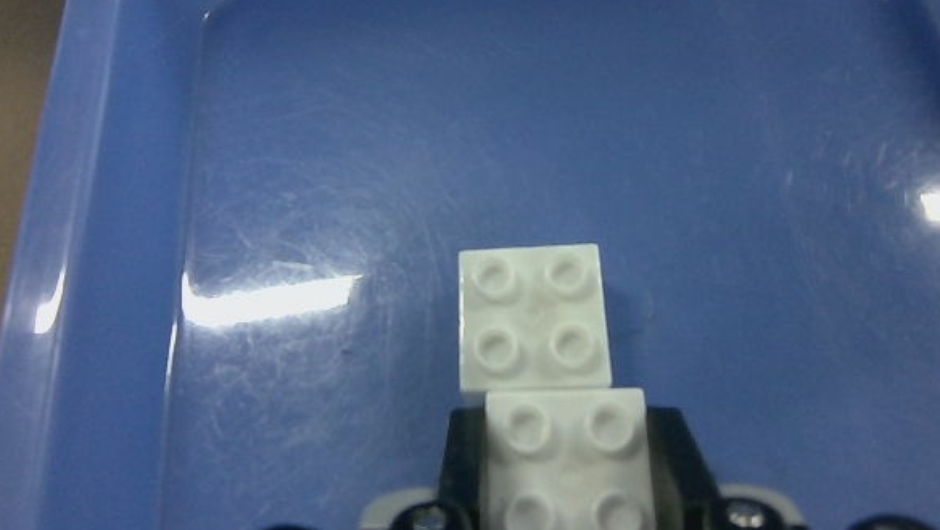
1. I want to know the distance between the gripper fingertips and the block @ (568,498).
0.8 inches
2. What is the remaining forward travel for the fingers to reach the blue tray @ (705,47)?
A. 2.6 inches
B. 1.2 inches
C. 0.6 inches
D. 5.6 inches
A
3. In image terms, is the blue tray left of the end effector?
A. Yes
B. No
B
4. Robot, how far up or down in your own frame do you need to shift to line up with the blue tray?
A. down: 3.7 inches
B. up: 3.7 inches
B
